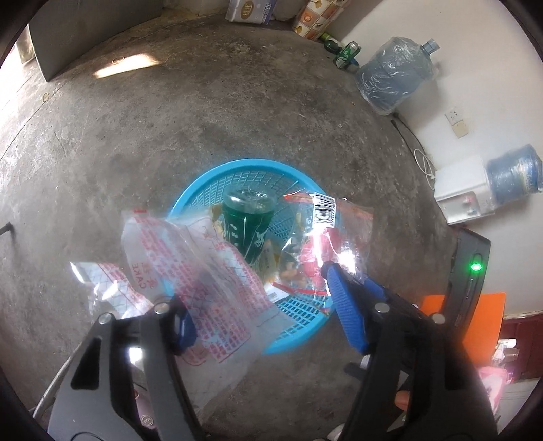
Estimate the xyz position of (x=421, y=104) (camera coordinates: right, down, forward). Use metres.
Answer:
(0.799, -0.600, 0.796)

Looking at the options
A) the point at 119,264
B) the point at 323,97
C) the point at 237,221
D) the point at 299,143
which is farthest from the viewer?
the point at 323,97

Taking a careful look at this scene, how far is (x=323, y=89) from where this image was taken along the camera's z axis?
679mm

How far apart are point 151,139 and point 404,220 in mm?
873

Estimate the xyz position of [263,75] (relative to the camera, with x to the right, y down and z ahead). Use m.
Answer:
(-0.032, -0.461, 0.575)

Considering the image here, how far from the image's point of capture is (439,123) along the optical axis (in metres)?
0.793

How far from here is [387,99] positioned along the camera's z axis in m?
0.746

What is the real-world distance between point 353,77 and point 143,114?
3.081 feet

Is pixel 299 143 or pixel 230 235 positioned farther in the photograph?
pixel 299 143

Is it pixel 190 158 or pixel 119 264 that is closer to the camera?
pixel 119 264

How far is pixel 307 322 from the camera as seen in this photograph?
0.260 metres

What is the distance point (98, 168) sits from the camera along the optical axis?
1.104 feet

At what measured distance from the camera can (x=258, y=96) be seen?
545mm

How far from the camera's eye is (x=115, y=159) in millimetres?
357

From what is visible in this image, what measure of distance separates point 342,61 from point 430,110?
550 millimetres

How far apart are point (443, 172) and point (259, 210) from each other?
1.232 metres

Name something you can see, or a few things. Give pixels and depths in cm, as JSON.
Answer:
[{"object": "blue plastic basket", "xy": [295, 339], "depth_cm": 23.5}, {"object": "concrete floor", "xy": [170, 119], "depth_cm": 42.7}]

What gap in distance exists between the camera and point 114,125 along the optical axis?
0.364 m
